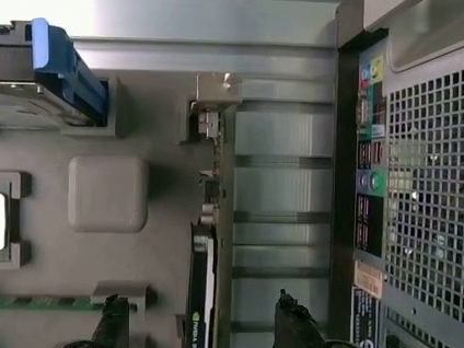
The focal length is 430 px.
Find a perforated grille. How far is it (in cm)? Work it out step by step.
Pixel: (443, 137)
Endpoints: (438, 309), (444, 75)
Span in the image = sqrt((444 - 438)**2 + (309 - 75)**2) = 234 px
Real span ~ 11.0 cm
Depth = focal length * real span / span in the image = 430 * 11.0 / 234 = 20.2 cm
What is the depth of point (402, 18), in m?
0.236
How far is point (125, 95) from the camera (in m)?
0.297
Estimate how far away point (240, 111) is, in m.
0.307
